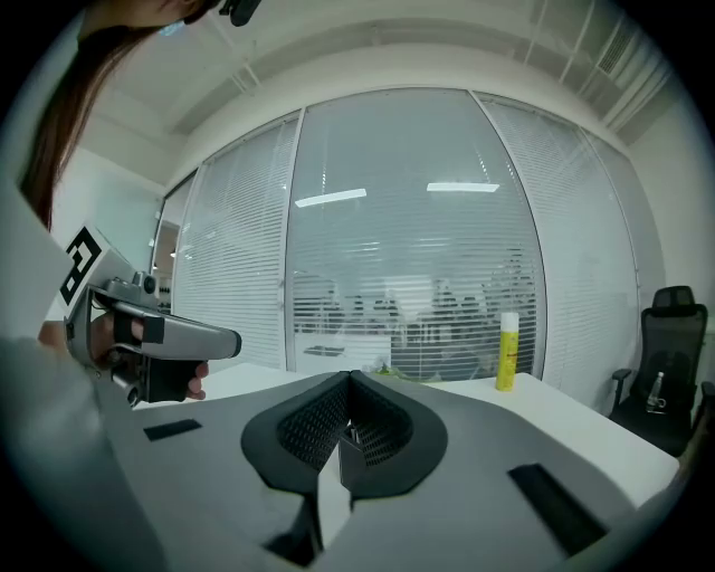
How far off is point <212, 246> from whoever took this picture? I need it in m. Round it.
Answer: 0.81 m.
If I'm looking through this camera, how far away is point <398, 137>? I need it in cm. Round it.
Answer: 63 cm.
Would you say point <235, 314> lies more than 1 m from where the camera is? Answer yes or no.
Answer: No.
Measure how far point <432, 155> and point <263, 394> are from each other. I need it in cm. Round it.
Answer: 89 cm.
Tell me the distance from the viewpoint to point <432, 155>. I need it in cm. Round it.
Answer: 59 cm.
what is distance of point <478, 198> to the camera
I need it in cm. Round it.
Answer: 54 cm.
